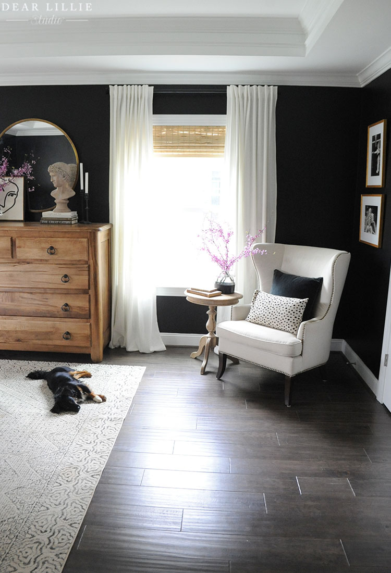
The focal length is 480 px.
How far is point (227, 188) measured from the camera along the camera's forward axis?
4.26m

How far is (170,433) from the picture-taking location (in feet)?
9.83

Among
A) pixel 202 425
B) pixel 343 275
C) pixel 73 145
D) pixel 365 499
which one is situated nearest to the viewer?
pixel 365 499

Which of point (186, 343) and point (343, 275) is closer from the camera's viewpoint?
point (343, 275)

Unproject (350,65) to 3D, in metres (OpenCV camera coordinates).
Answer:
(1.20, -1.71, 3.74)

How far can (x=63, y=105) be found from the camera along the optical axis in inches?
172

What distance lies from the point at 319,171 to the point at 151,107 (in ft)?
5.18

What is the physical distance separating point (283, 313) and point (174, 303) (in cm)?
129

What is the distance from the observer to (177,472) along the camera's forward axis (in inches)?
102

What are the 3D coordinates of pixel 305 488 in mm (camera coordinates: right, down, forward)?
(560, 1031, 2471)

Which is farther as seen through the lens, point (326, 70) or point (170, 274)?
point (170, 274)

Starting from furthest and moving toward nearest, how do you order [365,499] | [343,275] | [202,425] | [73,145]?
1. [73,145]
2. [343,275]
3. [202,425]
4. [365,499]

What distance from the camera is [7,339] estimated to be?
13.6ft

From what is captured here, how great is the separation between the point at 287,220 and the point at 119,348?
196 centimetres

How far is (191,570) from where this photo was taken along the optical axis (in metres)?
1.91

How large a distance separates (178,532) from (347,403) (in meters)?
1.80

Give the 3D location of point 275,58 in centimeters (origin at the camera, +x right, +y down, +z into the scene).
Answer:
(59, -169, 358)

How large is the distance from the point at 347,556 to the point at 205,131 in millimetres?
3435

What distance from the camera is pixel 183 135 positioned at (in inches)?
170

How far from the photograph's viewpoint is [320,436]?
3.00 meters

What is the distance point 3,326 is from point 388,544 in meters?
3.30

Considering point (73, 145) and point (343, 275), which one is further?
point (73, 145)

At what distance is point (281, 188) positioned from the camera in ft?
14.2
